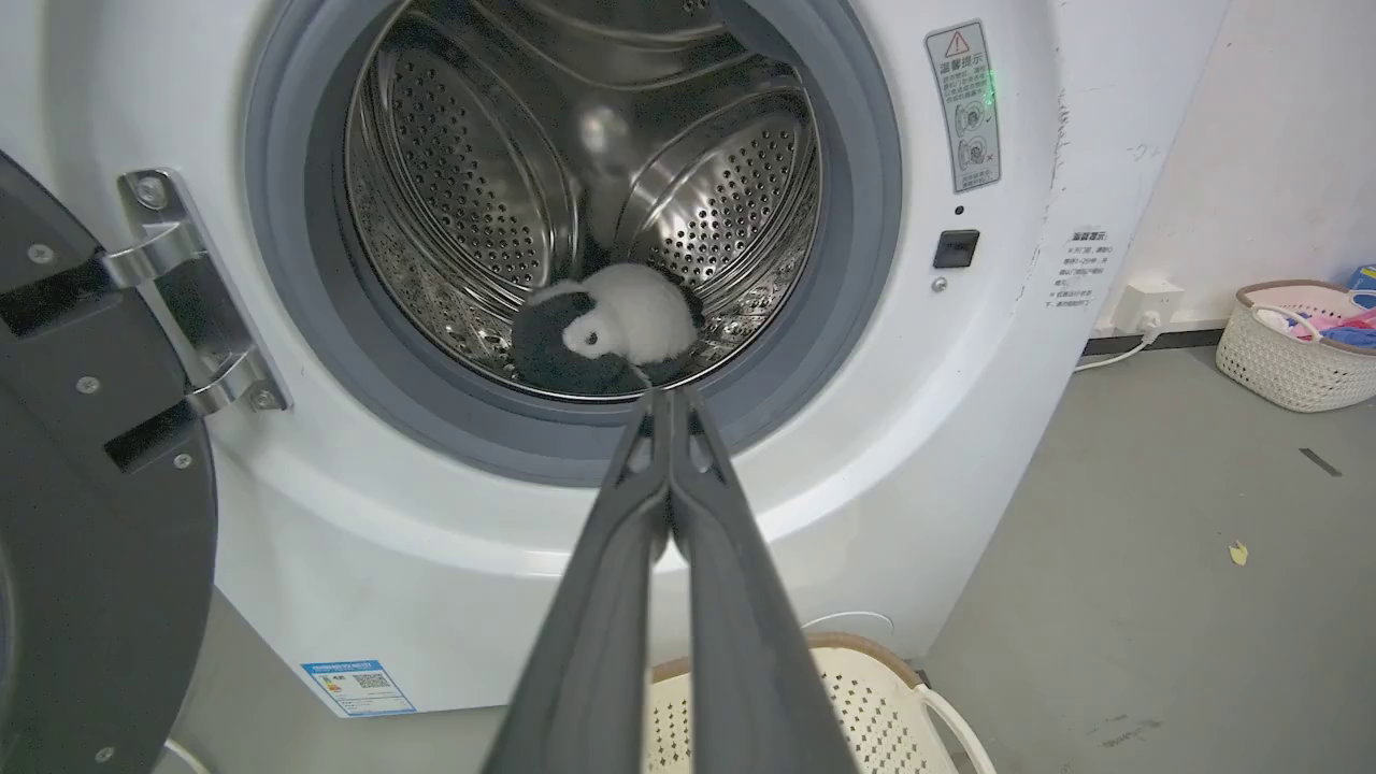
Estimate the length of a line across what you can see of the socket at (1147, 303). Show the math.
Real size ≈ 10.9 cm
Endpoints: (1132, 334), (1160, 279)
Apparent size = √((1160 − 1132)² + (334 − 279)²) = 62 px
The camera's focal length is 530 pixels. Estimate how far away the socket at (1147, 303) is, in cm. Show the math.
Distance from the camera = focal length × real size ÷ apparent size = 530 × 10.9 ÷ 62 = 93.2 cm
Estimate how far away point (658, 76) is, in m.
0.571
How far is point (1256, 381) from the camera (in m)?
0.923
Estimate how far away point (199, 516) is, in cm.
27.4
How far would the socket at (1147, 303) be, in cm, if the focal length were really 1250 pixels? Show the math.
Distance from the camera = focal length × real size ÷ apparent size = 1250 × 10.9 ÷ 62 = 219.8 cm
